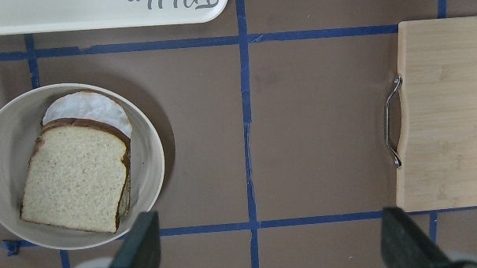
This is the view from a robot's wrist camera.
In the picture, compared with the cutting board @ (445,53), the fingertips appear lower.
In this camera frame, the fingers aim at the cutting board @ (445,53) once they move up.
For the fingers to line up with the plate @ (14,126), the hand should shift 28.4 centimeters left.
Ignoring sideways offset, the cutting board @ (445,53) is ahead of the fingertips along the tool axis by 27.7 centimeters.
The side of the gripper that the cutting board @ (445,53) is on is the right.
